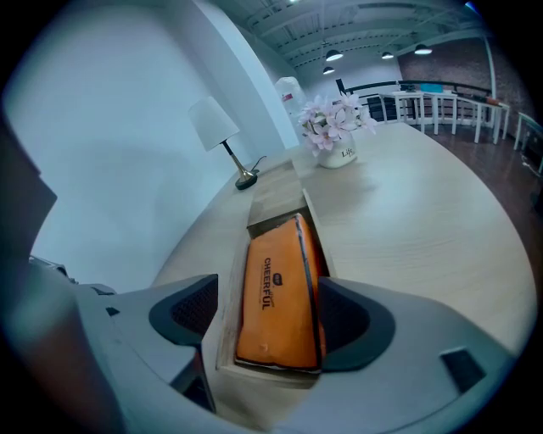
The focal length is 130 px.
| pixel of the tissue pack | (276, 297) |
